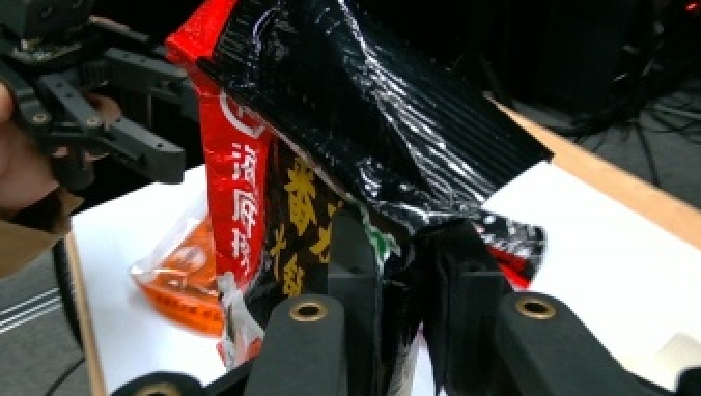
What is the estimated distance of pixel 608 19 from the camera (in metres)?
1.43

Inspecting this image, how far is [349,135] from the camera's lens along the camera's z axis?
91 millimetres

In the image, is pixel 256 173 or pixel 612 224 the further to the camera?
pixel 612 224

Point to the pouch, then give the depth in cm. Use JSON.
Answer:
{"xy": [355, 125], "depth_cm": 9.0}

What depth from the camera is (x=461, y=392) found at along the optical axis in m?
0.08

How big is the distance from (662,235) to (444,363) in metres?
0.46

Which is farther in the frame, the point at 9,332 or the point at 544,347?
the point at 9,332

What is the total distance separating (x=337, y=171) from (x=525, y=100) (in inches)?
70.89

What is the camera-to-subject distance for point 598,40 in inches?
58.18

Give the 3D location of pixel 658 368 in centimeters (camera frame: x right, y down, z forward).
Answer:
(23.3, 12.8, 33.2)

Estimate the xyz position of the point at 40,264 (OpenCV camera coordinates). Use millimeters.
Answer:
(-967, 207, 1410)

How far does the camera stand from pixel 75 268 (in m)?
0.47

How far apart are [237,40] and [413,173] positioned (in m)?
0.07

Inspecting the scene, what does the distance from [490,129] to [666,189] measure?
1678mm

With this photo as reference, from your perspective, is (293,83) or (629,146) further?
(629,146)

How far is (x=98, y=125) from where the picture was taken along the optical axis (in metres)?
0.23

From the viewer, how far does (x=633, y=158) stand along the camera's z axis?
155.6cm

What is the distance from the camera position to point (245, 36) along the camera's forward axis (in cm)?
11.6
